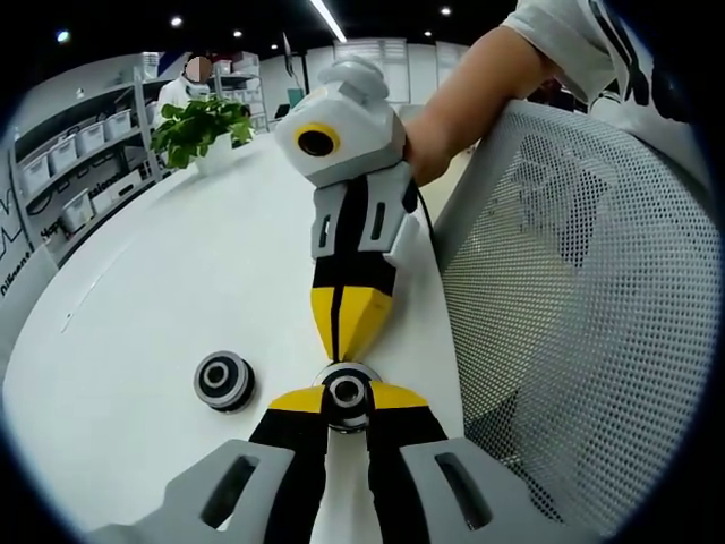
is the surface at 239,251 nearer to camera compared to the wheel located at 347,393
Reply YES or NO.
NO
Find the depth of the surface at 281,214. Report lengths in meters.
0.334
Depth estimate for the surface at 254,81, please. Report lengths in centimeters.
300.0
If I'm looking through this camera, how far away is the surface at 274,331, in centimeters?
17.8
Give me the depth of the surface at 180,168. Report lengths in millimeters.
567
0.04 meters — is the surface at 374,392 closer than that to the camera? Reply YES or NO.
NO
